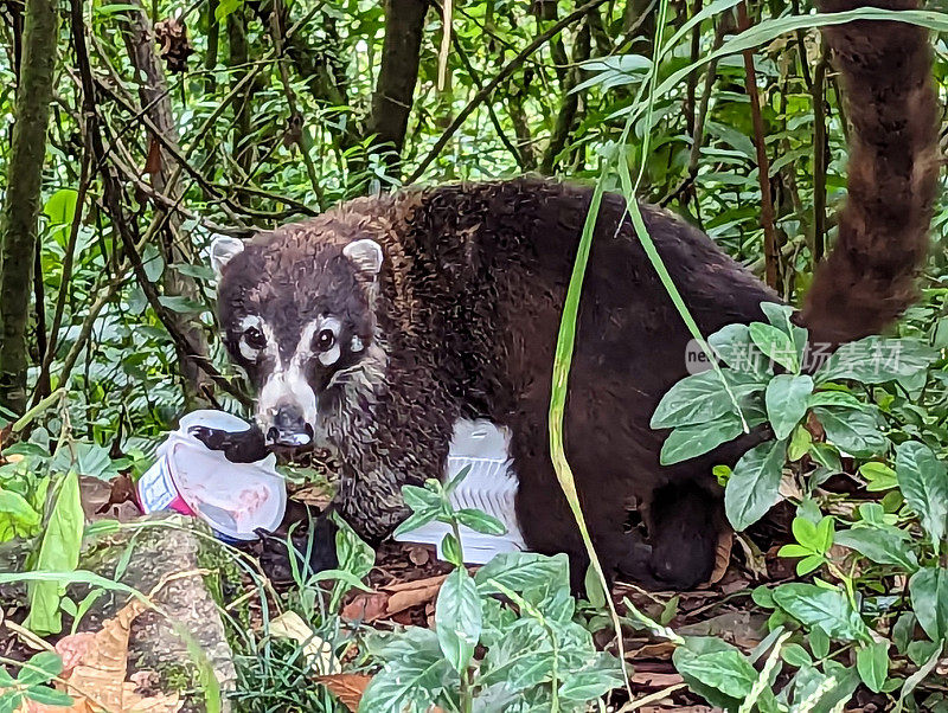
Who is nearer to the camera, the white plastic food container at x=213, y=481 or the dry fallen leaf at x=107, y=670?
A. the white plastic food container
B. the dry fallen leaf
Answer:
B.
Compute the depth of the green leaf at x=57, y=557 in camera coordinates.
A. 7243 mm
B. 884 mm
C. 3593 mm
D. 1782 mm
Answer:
B.
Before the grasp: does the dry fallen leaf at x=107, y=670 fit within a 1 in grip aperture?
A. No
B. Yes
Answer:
A.
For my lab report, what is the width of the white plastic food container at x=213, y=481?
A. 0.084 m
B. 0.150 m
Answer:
A.
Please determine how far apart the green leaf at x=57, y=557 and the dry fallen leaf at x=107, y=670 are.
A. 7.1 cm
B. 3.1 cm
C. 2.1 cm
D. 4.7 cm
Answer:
A.
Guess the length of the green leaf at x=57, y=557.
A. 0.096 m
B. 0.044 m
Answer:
A.
